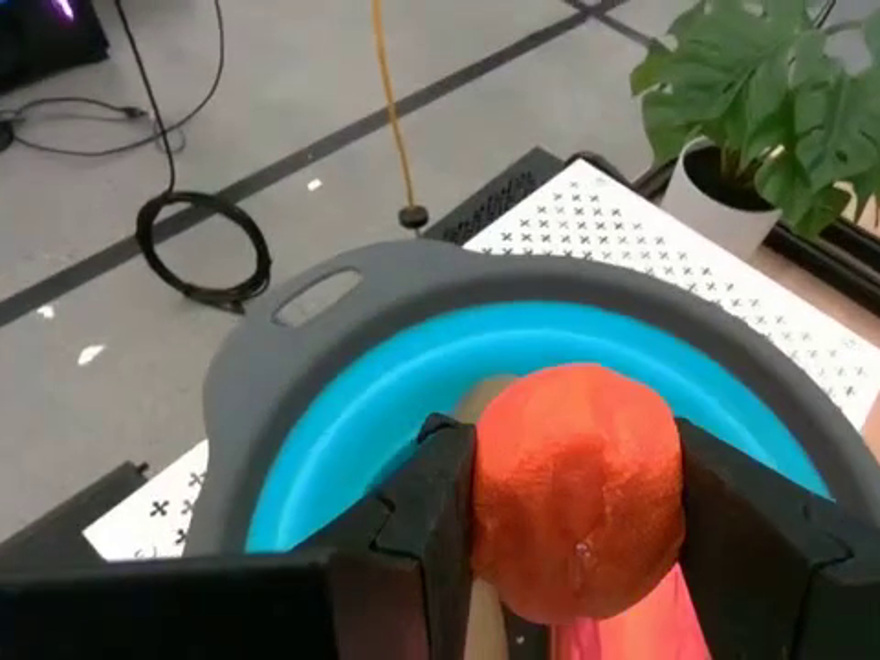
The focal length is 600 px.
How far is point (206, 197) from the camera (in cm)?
129.1
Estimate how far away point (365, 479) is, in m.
0.206
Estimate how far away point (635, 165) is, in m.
1.927
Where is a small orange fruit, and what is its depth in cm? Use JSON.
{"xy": [580, 486], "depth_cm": 8.7}
